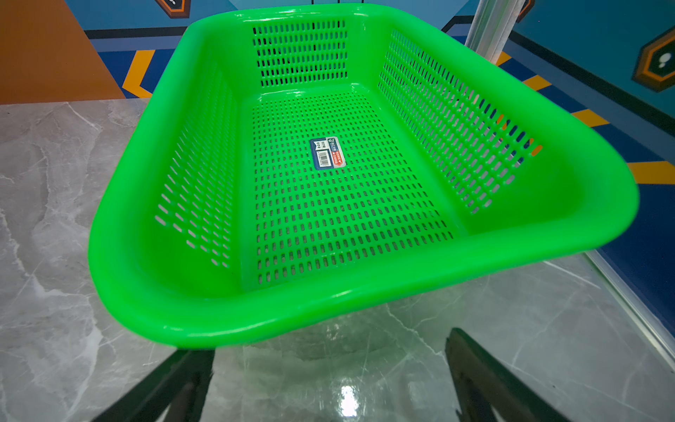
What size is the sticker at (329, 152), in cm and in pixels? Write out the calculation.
Real size ~ 3.6 cm
Edges: (312, 155), (342, 150)
Apparent size = sqrt((342 - 312)**2 + (155 - 150)**2) = 30 px
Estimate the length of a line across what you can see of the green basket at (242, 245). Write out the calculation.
Real size ~ 26.6 cm
Edges: (96, 217), (539, 94)
Apparent size = sqrt((539 - 96)**2 + (217 - 94)**2) = 460 px
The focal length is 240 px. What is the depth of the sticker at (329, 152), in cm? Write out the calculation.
Distance from the camera = focal length * real size / apparent size = 240 * 3.6 / 30 = 28.8 cm
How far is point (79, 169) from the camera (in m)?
0.271
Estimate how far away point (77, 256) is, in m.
0.203
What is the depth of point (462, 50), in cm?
21.6
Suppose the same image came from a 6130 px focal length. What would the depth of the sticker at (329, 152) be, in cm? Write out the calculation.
Distance from the camera = focal length * real size / apparent size = 6130 * 3.6 / 30 = 735.6 cm
